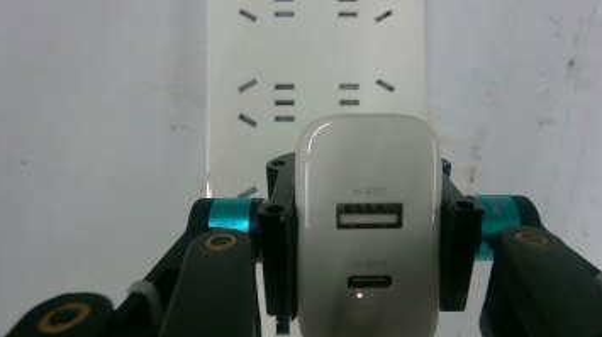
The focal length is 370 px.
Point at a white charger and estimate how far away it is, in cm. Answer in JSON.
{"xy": [367, 154], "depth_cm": 8.9}
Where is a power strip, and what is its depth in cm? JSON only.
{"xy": [311, 60], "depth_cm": 14.5}
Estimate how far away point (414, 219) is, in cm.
8.9
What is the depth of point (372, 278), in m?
0.090
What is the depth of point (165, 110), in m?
0.171
